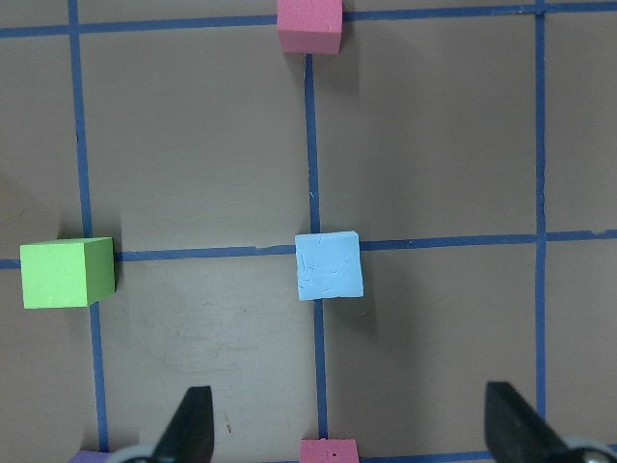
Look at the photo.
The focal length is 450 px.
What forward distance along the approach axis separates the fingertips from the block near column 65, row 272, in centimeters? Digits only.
25.5

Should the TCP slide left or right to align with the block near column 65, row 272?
left

